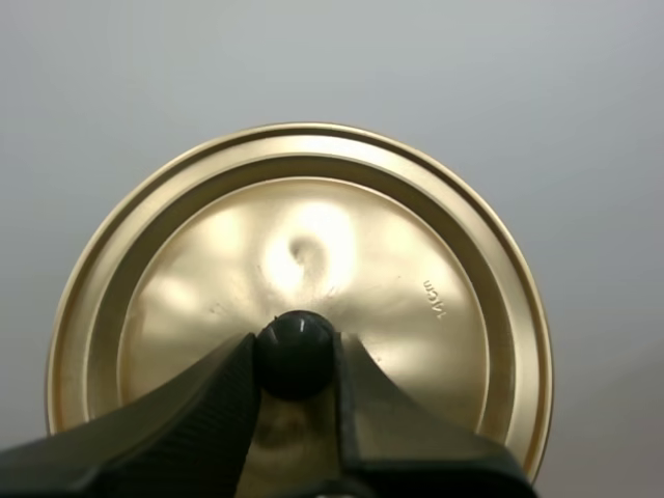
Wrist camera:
Q: in the picture how much farther away pixel (116, 56) is than pixel (408, 210)
A: Estimated 16.7 cm.
Q: Tell me the distance from the camera to pixel (492, 95).
A: Roughly 31.7 cm.
Q: Between pixel (134, 389) and pixel (513, 54), which is at greater depth?
A: Pixel (513, 54).
Q: Say the depth of pixel (237, 117).
A: It's about 33.4 cm away.
Q: In three-dimensional space, how far apart are pixel (513, 54) and pixel (19, 54)?
A: Around 38.9 cm, point to point.
Q: Could you estimate how far pixel (19, 54) is from the camera?
A: About 31.9 cm.
